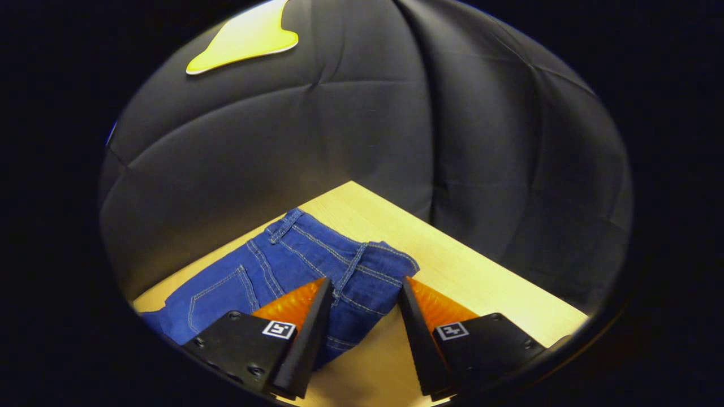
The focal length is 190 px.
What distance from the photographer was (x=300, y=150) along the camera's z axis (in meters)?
0.285

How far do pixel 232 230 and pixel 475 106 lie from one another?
610 mm

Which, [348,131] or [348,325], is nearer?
[348,325]

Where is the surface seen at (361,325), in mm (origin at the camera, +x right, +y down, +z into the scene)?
(-1, 105, 114)

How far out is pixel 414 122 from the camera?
1.321 ft

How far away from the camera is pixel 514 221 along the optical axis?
386 millimetres

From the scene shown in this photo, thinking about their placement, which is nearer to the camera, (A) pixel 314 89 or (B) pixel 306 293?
(B) pixel 306 293

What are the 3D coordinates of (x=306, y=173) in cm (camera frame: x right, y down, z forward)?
(-10.2, -7.0, 30.9)

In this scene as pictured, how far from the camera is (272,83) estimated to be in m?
0.197

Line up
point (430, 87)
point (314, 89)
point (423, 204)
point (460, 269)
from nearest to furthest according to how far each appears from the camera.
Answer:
point (460, 269)
point (314, 89)
point (430, 87)
point (423, 204)

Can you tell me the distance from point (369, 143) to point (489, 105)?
0.330 m

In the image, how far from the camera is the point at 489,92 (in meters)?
0.270

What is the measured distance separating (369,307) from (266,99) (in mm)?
335

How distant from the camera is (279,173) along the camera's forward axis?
0.916 ft

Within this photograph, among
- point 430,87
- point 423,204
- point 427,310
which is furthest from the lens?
point 423,204

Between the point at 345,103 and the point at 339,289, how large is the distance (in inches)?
13.34

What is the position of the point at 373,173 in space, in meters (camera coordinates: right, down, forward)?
(0.023, -0.089, 0.401)

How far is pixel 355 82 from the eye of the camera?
0.276 metres

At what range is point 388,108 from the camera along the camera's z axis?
346 mm

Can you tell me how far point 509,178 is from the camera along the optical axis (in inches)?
13.94

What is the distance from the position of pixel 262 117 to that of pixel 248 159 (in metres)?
0.079

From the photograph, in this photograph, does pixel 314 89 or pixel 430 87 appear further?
pixel 430 87

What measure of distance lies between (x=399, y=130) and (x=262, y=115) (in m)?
0.299
